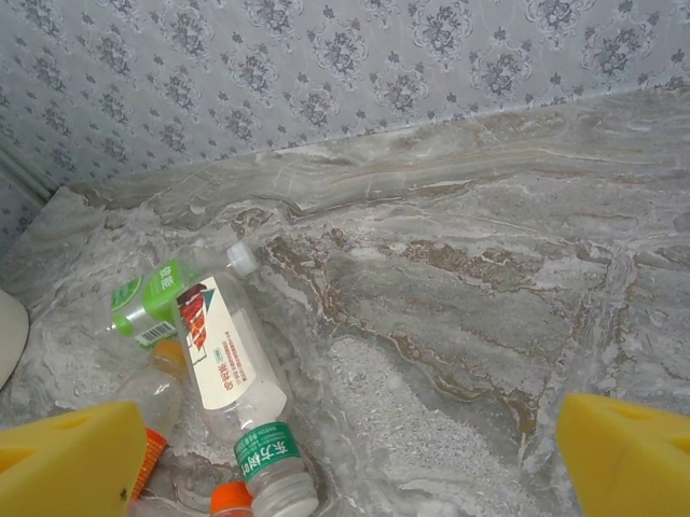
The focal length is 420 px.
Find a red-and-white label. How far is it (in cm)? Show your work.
Pixel: (223, 368)
Edges: (188, 350), (239, 335)
Span in the image = √((239 - 188)² + (350 - 335)²) = 53 px
True span ≈ 4.2 cm
Depth = focal length · true span / span in the image = 420 · 4.2 / 53 = 33.3 cm
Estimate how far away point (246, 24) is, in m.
0.478
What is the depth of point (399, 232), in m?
0.421
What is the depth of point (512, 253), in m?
0.366
